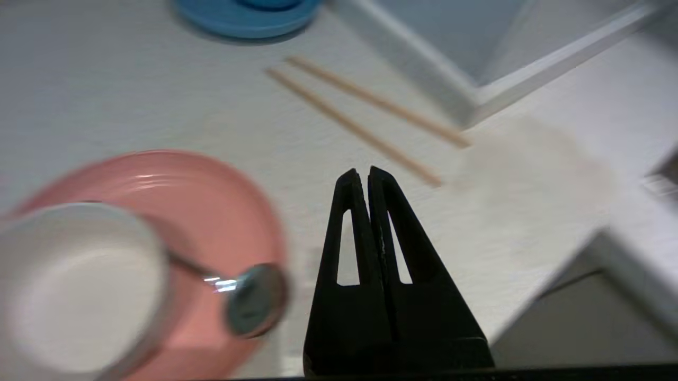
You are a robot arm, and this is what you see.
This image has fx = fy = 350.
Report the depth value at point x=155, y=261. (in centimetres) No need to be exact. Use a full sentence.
In camera coordinates, point x=155, y=261 has a depth of 25 cm.

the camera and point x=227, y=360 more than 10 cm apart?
yes

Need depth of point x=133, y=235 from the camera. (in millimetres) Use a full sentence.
Measured from the camera, point x=133, y=235 is 250 mm away.

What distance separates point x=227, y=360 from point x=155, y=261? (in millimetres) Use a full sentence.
Point x=155, y=261 lies at a distance from point x=227, y=360 of about 88 mm.

